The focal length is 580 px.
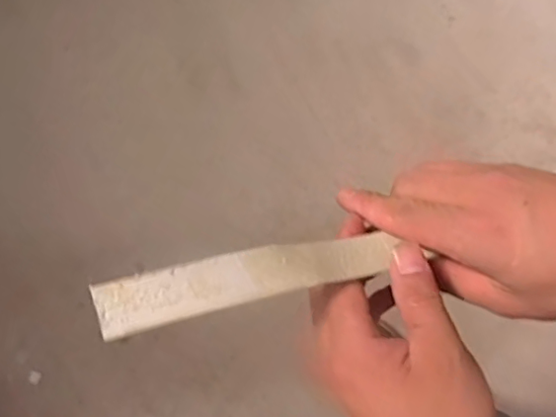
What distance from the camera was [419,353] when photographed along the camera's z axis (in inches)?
10.39

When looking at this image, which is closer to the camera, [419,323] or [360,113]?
[419,323]

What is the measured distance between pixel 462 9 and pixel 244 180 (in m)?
0.64

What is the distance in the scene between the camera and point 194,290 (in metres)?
0.25

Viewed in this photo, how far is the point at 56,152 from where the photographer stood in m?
1.27

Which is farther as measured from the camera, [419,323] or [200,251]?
[200,251]

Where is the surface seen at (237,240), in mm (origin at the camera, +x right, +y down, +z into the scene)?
(-92, 73, 1322)

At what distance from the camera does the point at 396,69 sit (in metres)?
1.30

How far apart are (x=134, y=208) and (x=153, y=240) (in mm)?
84

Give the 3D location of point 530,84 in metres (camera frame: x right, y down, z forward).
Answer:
(0.560, -0.275, 1.290)

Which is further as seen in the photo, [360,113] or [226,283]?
[360,113]

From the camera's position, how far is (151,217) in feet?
4.27

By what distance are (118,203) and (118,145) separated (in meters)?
0.13

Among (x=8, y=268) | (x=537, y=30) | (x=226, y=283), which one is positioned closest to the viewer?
(x=226, y=283)

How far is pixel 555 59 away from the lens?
131.1cm

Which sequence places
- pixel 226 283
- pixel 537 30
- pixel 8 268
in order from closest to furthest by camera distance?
pixel 226 283 → pixel 8 268 → pixel 537 30

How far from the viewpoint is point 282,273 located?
0.863ft

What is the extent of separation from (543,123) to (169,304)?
1237 mm

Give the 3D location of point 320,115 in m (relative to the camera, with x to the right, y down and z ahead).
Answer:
(0.096, -0.212, 1.317)

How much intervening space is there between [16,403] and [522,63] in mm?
1294

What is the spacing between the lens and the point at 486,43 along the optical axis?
1.31 m

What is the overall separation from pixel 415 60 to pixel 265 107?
1.161 ft

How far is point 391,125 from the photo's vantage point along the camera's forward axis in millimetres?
1304
